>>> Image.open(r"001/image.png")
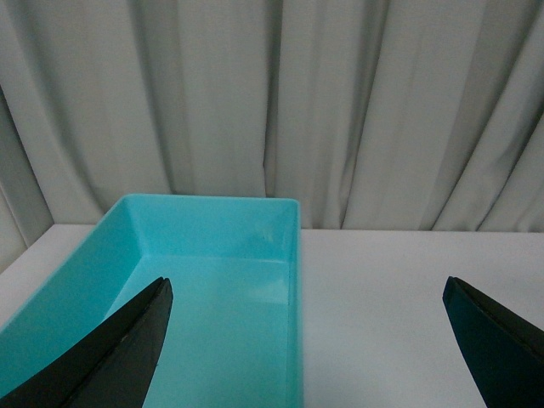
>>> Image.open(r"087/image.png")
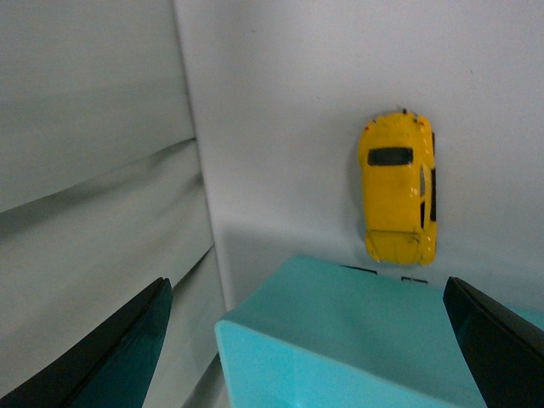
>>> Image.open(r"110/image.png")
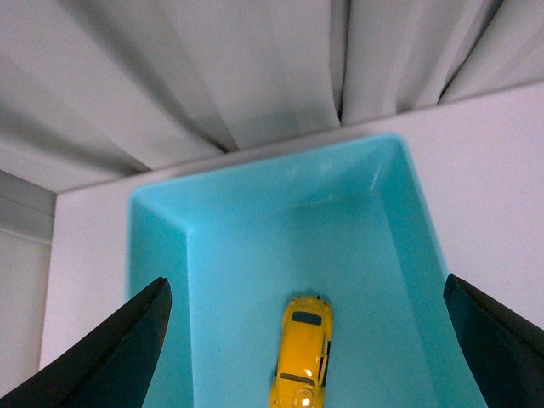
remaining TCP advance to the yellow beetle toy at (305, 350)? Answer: 0.110 m.
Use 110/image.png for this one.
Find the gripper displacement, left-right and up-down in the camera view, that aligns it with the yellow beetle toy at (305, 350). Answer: 0.020 m right, 0.177 m down.
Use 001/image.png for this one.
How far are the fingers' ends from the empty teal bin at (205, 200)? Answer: 0.368 m.
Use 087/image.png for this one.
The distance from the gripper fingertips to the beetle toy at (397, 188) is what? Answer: 0.126 m.
